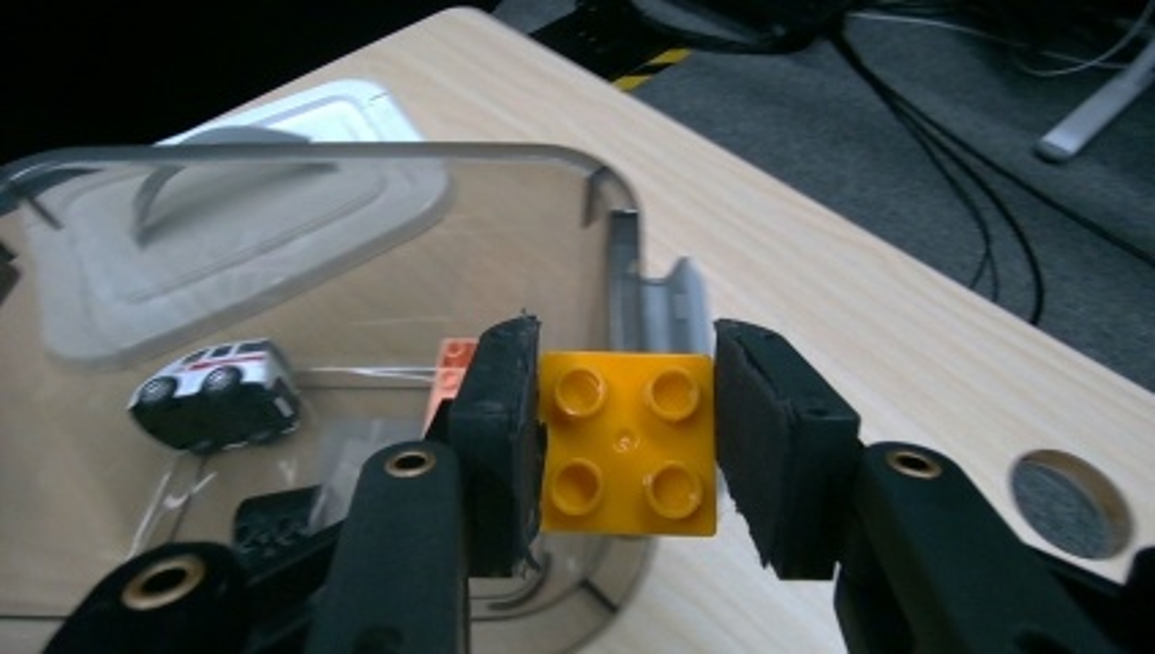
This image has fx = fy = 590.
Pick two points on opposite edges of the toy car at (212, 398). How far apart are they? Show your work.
Physical span ≈ 4.8 cm
Edge pixels: (205, 349), (220, 449)
Apparent span = √((220 - 205)² + (449 - 349)²) = 101 px
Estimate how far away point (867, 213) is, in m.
1.239
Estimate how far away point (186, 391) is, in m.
0.251
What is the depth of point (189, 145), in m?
0.218
